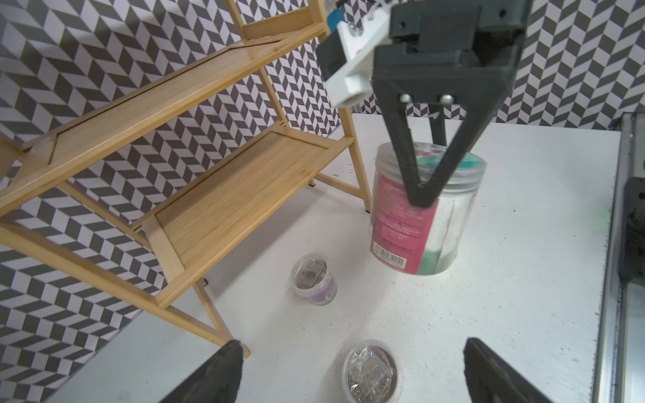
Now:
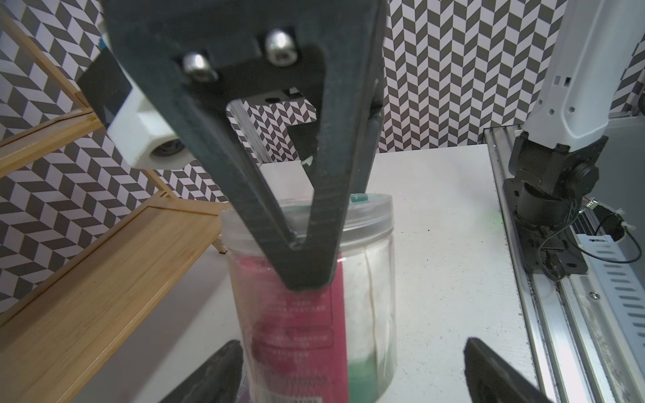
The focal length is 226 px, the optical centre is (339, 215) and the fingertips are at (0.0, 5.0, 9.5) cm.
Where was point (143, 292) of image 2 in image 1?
[274, 193]
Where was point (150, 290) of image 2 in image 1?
[279, 192]
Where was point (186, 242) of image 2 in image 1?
[303, 164]
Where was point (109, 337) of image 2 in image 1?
[254, 215]
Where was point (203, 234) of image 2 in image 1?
[316, 161]
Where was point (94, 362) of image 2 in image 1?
[247, 227]
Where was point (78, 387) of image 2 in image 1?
[238, 239]
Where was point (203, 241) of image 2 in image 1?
[317, 166]
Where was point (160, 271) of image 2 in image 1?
[285, 181]
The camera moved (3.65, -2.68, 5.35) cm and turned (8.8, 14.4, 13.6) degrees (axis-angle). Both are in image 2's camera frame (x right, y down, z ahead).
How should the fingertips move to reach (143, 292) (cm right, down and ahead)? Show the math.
Match in image 1: (274, 193)
Lens distortion: small
With the camera's turn undone = (274, 193) rotated by (-8.8, -14.4, -13.6) degrees = (207, 252)
Parallax in x = 207 - 143 = 64 px
Pixels from centre = 207 - 339 = -132 px
Depth = (focal length * move right - pixels from centre * move ahead) / parallax = (226 * 3.65 - (-132) * 5.35) / 64 = (824.9 - (-706.2)) / 64 = 1531.1 / 64 = 23.9 cm
Right of the camera ~ -20.9 cm
Down from the camera ~ 7.6 cm
From the fingertips = (right, down, depth) - fingertips = (-20.9, 7.6, 23.9) - (0.0, 5.0, 9.5) = (-20.9, 2.6, 14.4) cm
Is that point where the fingertips would close? no
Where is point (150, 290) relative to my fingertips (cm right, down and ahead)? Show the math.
Match in image 1: (279, 192)
Lens distortion: small
With the camera's turn undone = (279, 192) rotated by (-8.8, -14.4, -13.6) degrees = (213, 250)
Parallax in x = 213 - 150 = 63 px
Pixels from centre = 213 - 339 = -126 px
Depth = (focal length * move right - pixels from centre * move ahead) / parallax = (226 * 3.65 - (-126) * 5.35) / 63 = (824.9 - (-674.1)) / 63 = 1499 / 63 = 23.8 cm
Right of the camera ~ -20.1 cm
Down from the camera ~ 7.4 cm
From the fingertips = (right, down, depth) - fingertips = (-20.1, 7.4, 23.8) - (0.0, 5.0, 9.5) = (-20.1, 2.4, 14.3) cm
Is that point where the fingertips would close? no
